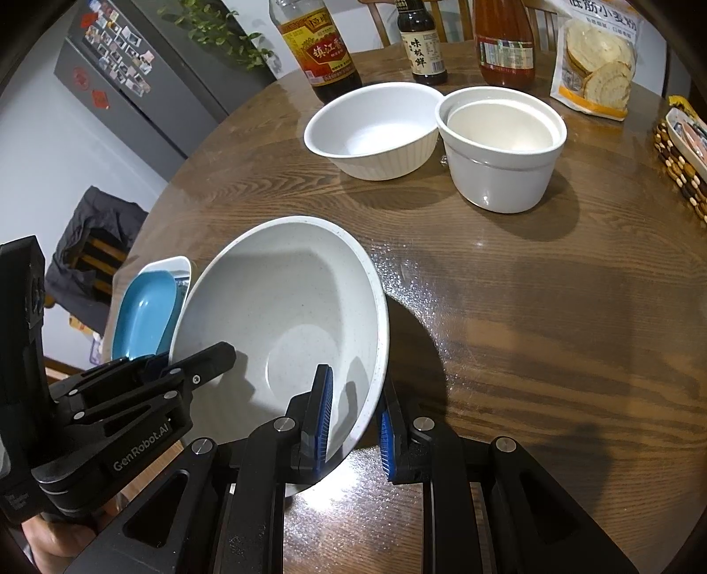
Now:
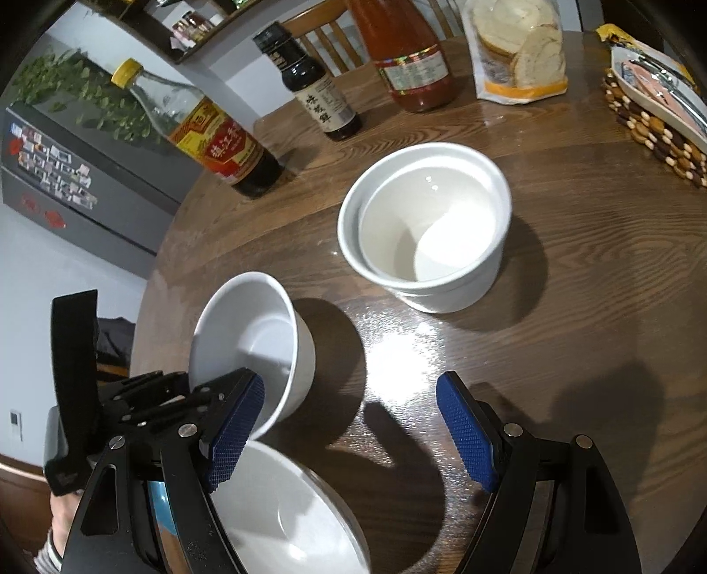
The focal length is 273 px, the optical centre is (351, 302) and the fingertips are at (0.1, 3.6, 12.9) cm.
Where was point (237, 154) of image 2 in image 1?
[334, 61]
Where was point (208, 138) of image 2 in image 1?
[316, 38]
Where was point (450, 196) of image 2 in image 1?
[516, 136]
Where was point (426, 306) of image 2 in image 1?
[478, 191]
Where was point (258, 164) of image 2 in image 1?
[347, 77]
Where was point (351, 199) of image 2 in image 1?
[447, 102]
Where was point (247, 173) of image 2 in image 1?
[335, 80]
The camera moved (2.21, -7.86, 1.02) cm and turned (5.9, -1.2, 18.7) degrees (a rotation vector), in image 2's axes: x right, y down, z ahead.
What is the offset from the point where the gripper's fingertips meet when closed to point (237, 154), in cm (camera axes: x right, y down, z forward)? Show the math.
Same point in image 1: (334, 61)
Lens distortion: too large to triangulate
Estimated depth ≈ 24.7 cm
Right of the camera ≈ -12.4 cm
Down from the camera ≈ -16.1 cm
From the fingertips = (right, down, depth) - fingertips = (-12.4, -16.1, 24.7) - (0.1, 3.6, 12.9) = (-12.5, -19.7, 11.8) cm
If I closed now, would that point be between the fingertips? no
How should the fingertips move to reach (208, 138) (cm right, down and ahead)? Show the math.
Same point in image 1: (316, 38)
Lens distortion: too large to triangulate
Estimated depth ≈ 21.5 cm
Right of the camera ≈ -14.6 cm
Down from the camera ≈ -16.8 cm
From the fingertips = (right, down, depth) - fingertips = (-14.6, -16.8, 21.5) - (0.1, 3.6, 12.9) = (-14.7, -20.4, 8.6) cm
If I closed now, would that point be between the fingertips? no
